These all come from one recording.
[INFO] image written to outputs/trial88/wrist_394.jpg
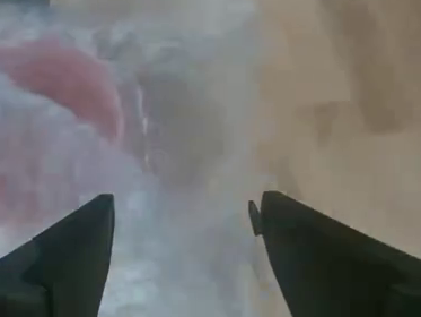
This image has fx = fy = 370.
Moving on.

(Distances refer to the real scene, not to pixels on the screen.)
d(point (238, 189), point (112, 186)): 85 mm
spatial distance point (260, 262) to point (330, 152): 87 mm
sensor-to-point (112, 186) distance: 241 mm
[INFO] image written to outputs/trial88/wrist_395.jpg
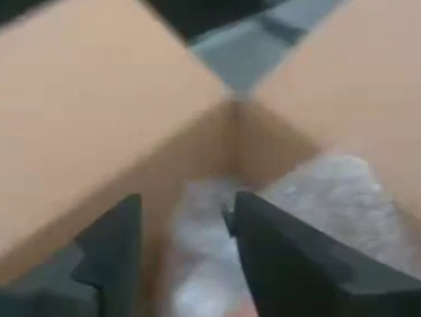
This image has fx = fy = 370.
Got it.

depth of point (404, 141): 200 mm
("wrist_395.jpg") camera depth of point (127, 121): 212 mm
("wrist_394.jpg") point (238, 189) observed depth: 253 mm
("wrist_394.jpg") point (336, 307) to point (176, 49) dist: 222 mm
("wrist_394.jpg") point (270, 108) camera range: 263 mm
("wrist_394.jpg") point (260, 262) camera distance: 248 mm
